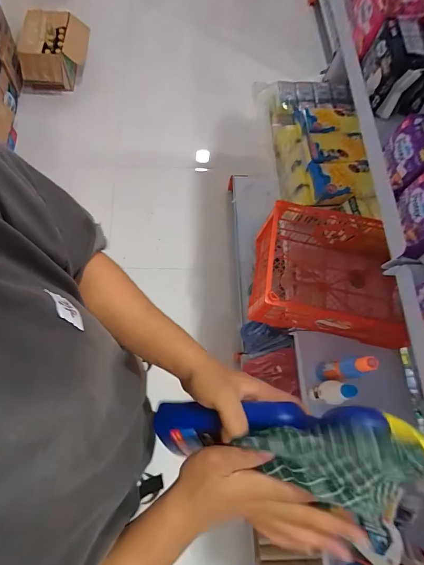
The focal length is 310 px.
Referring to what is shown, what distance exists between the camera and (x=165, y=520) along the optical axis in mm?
259

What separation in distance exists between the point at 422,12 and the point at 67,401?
849mm

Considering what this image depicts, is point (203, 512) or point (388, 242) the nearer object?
point (203, 512)

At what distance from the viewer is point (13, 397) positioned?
0.163 meters

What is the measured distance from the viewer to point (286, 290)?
2.935 ft

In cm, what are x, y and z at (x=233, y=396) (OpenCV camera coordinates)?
(1.5, 10.9, 28.2)

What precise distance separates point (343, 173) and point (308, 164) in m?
0.094

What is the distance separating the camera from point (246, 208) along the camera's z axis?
114.8cm

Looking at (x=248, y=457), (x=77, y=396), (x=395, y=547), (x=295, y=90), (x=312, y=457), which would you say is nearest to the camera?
(x=77, y=396)

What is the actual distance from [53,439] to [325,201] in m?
0.919

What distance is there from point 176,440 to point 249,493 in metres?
0.090

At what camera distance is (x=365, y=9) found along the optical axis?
69.7 cm

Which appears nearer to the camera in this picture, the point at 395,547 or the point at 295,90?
the point at 395,547

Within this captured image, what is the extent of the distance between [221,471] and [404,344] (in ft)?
2.486

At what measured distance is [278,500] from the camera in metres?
0.271

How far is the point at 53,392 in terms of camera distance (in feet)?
0.609

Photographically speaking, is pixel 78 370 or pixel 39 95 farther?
pixel 39 95

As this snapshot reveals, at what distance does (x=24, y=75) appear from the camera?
1735mm

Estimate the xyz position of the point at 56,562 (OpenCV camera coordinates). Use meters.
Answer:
(-0.093, 0.167, 0.154)

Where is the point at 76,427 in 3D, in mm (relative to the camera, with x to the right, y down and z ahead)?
(-98, 105, 196)

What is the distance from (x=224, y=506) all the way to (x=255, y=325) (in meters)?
0.962

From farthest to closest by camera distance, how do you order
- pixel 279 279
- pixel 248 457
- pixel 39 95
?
pixel 39 95 → pixel 279 279 → pixel 248 457

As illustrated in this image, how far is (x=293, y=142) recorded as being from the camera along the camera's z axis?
1.078m
